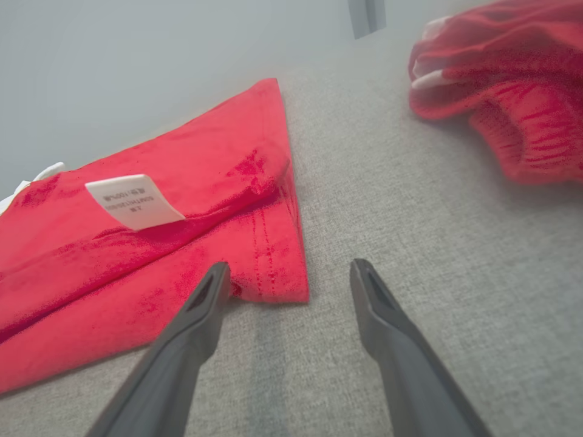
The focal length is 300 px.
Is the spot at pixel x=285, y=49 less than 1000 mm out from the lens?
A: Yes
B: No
A

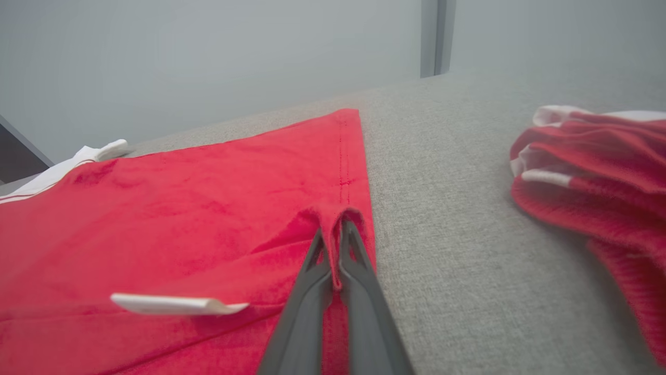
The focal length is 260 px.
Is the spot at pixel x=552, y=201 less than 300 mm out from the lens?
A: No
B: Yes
B

